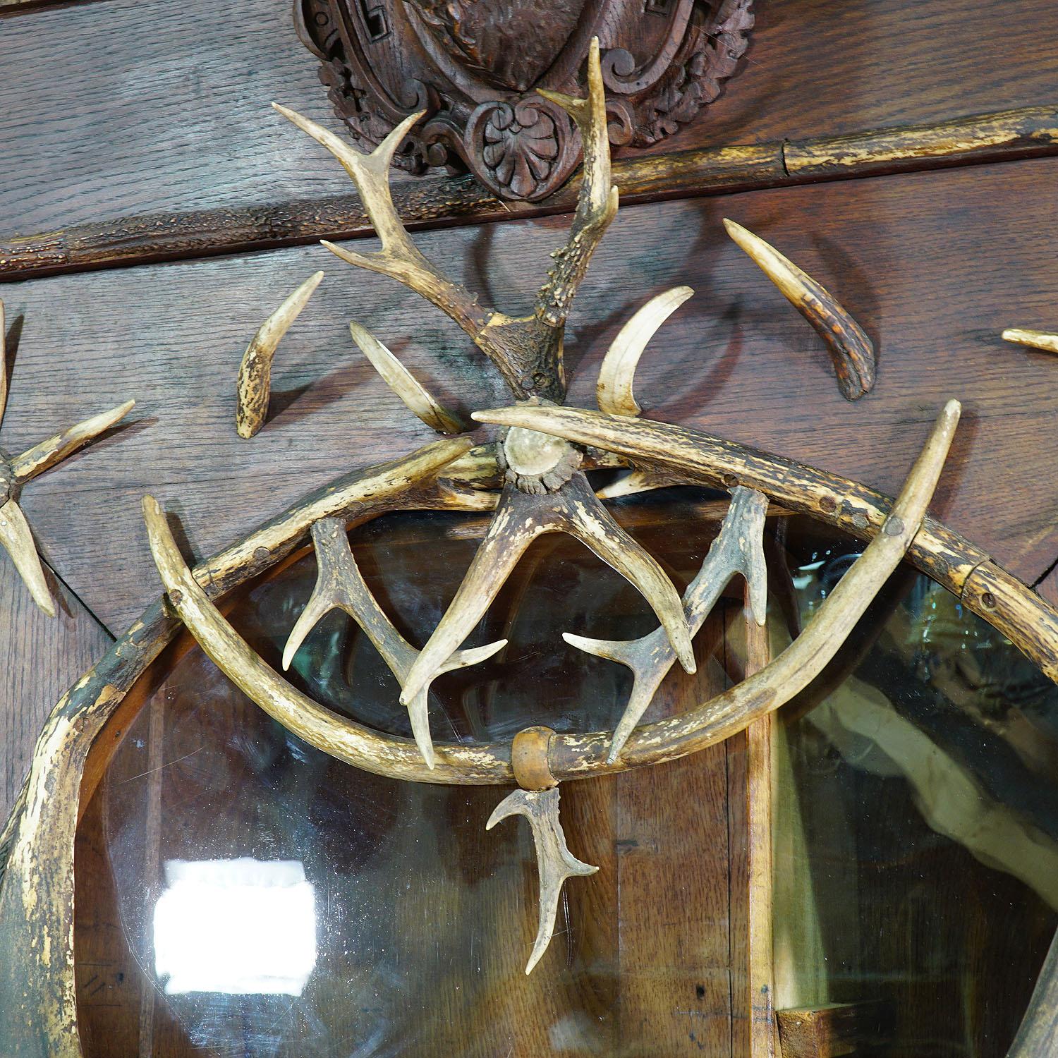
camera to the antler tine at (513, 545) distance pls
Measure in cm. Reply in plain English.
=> The antler tine at (513, 545) is at a depth of 98.8 centimetres.
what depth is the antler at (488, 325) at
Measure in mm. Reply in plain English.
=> In this image, the depth of the antler at (488, 325) is roughly 1008 millimetres.
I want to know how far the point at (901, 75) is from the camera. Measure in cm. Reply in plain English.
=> The point at (901, 75) is at a depth of 99.2 centimetres.
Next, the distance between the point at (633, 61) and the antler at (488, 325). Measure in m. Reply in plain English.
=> A string stretched from the point at (633, 61) to the antler at (488, 325) would measure 0.164 metres.
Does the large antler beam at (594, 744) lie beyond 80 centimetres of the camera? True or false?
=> True
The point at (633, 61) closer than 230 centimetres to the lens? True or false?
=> True
